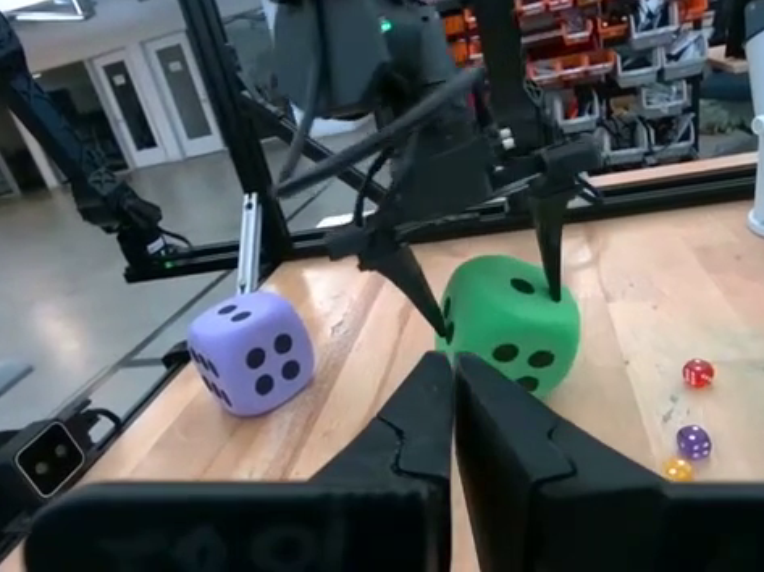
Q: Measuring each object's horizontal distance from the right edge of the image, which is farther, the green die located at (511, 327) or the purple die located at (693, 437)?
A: the green die
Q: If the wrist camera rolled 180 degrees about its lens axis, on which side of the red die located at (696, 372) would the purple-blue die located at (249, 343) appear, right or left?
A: right
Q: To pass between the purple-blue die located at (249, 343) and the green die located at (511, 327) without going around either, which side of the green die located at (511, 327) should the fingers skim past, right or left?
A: left
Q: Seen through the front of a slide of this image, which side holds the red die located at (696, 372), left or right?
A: right
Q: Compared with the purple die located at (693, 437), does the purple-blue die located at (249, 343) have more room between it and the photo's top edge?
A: no
